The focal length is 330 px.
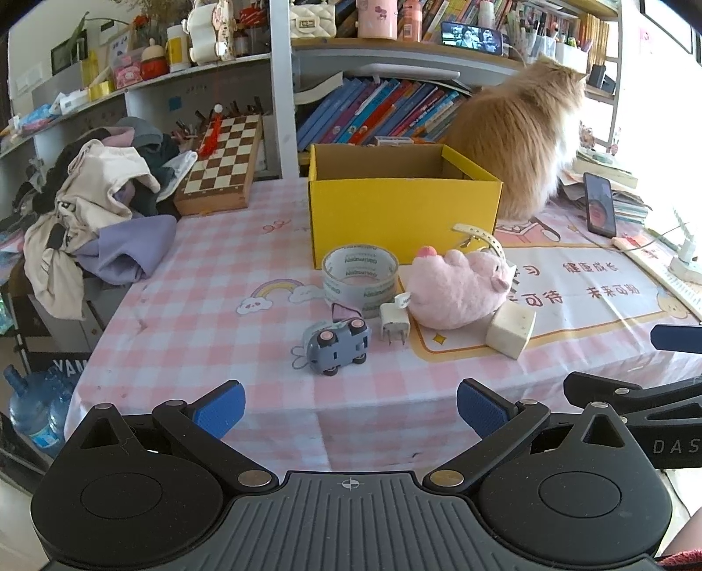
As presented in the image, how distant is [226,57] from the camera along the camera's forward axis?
0.517 metres

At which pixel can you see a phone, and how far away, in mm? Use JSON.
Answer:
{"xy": [599, 204], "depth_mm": 549}

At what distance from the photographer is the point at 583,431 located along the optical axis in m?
0.066

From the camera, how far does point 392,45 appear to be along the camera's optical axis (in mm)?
556

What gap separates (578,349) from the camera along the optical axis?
30.3 centimetres

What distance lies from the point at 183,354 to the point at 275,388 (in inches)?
4.45

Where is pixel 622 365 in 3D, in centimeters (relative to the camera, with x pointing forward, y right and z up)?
(28.9, 32.5, -7.5)

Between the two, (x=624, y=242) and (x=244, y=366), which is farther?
(x=624, y=242)

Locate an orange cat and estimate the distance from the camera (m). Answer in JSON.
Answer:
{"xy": [521, 145], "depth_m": 0.493}

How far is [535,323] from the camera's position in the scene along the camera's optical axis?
33.8 cm

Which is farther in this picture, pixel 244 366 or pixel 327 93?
pixel 327 93

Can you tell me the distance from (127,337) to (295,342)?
21.2 centimetres

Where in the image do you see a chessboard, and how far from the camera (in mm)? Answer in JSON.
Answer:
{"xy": [223, 162], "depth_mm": 586}

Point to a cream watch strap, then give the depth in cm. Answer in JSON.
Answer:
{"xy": [478, 234], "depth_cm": 31.9}

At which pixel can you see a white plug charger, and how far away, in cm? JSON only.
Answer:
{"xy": [395, 327], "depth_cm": 31.0}

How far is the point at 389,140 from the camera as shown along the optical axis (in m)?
0.723

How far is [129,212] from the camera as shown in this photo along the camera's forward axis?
45.0 centimetres

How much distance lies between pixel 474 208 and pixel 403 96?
1.641 feet

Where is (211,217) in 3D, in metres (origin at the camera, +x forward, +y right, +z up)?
(0.562, -0.265, 0.161)

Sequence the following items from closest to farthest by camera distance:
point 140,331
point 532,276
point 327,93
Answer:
point 140,331 → point 532,276 → point 327,93

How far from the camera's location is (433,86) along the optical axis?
26.61 inches

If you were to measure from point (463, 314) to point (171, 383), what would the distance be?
288 millimetres

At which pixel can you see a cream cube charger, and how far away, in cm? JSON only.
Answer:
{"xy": [511, 330], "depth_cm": 29.0}
